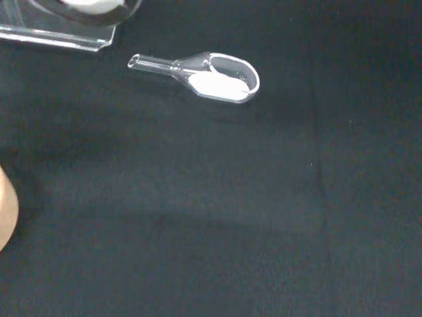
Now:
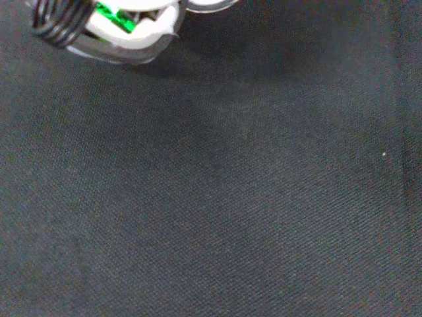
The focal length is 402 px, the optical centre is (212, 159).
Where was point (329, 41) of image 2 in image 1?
[290, 116]
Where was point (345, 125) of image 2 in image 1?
[299, 151]
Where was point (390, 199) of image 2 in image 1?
[317, 179]
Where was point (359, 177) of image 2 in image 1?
[305, 171]
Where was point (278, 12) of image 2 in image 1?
[269, 104]
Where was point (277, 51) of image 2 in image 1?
[269, 121]
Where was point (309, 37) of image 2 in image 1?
[282, 115]
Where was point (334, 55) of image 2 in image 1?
[293, 122]
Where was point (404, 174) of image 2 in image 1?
[322, 169]
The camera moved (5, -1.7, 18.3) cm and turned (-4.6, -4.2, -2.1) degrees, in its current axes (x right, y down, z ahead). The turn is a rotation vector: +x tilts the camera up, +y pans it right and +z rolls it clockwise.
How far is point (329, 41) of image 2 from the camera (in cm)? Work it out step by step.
Match in image 1: (290, 116)
Lens distortion: small
Corrected for the turn = (290, 116) rotated by (4.6, 4.2, 2.1) degrees = (324, 85)
Disparity in y = 85 − 41 = 44 px
Pixels from centre = 85 − 159 = -74 px
Depth = (focal length × move down − pixels from centre × move ahead) / disparity = (402 × (-1.7) − (-74) × 18.3) / 44 = (-683.4 − (-1354.2)) / 44 = 670.8 / 44 = 15.2 cm
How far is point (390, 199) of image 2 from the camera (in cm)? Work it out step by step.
Match in image 1: (317, 179)
Lens distortion: small
Corrected for the turn = (317, 179) rotated by (4.6, 4.2, 2.1) degrees = (349, 151)
Disparity in y = 151 − 199 = -48 px
Pixels from centre = 151 − 159 = -8 px
Depth = (focal length × move down − pixels from centre × move ahead) / disparity = (402 × (-1.7) − (-8) × 18.3) / (-48) = (-683.4 − (-146.4)) / (-48) = -537 / (-48) = 11.2 cm
